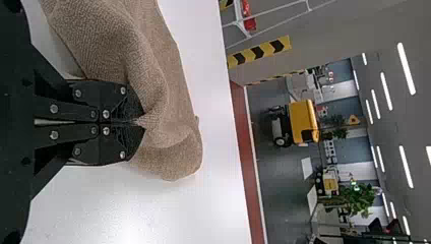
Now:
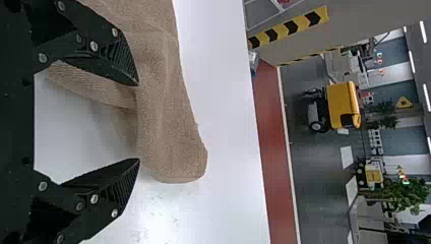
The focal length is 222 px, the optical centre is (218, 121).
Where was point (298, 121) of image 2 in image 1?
[264, 137]
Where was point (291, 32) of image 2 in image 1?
[257, 56]
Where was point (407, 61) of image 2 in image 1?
[352, 79]
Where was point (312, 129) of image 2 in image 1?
[276, 144]
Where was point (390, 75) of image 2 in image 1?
[340, 91]
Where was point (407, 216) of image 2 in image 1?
[358, 219]
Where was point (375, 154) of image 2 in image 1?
[330, 162]
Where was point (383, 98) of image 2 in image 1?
[335, 111]
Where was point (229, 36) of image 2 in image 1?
[216, 87]
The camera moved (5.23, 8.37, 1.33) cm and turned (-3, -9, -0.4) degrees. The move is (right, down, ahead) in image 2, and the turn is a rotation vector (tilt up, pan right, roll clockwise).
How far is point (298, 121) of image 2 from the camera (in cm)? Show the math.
Match in image 1: (264, 137)
Lens distortion: small
Corrected for the turn = (264, 137) rotated by (3, 9, 0.4) degrees = (302, 126)
Shift in y = 126 - 121 = 5 px, too small to triangulate
Depth by eye ~ 338.0 cm
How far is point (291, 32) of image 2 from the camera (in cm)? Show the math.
Match in image 1: (257, 56)
Lens distortion: small
Corrected for the turn = (257, 56) rotated by (3, 9, 0.4) degrees = (296, 41)
Shift in y = 41 - 32 = 9 px, too small to triangulate
Depth by eye ~ 198.7 cm
